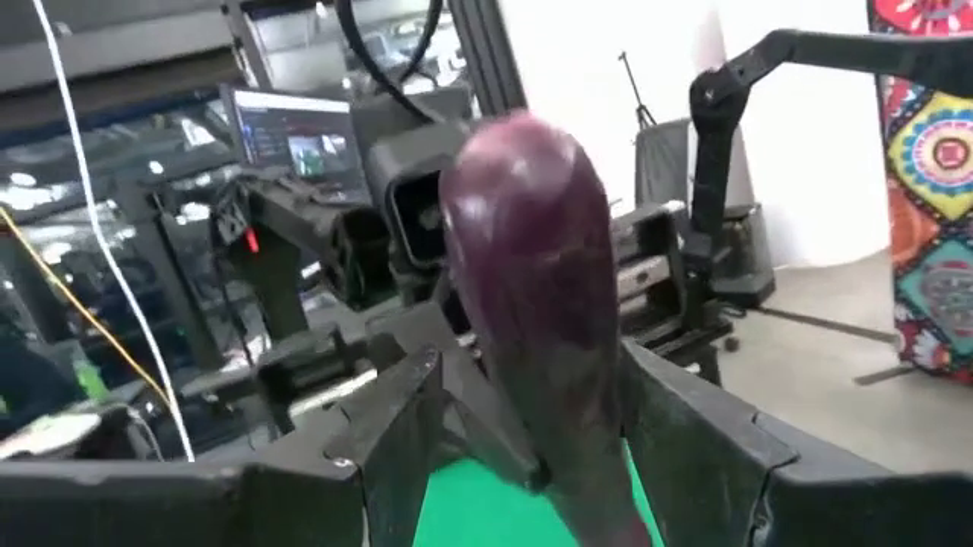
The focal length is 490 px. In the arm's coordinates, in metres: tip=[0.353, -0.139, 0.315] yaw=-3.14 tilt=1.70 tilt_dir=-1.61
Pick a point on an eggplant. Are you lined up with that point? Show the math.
Eggplant: pixel (531, 242)
Going straight down, the gripper lands at: (536, 364)
Error right in the picture ≈ 0.006 m
Error up in the picture ≈ -0.002 m
Picture right, in the arm's axes = (cos(yaw), sin(yaw)) = (cos(-3.14), sin(-3.14)) = (-1.000, -0.002)
Picture up, in the arm's axes = (-sin(yaw), cos(yaw)) = (0.002, -1.000)
Move = error right × picture right + error up × picture up = 0.006 × (-1.000, -0.002) + (-0.002) × (0.002, -1.000) = (-0.006, 0.002) m
New position = tip + move = (0.353, -0.139) + (-0.006, 0.002) = (0.347, -0.137) m
Distance to move = √((-0.006)² + 0.002²) = 0.006 m
Lined up (within 0.02 m)? 0.006 < 0.02, so yes
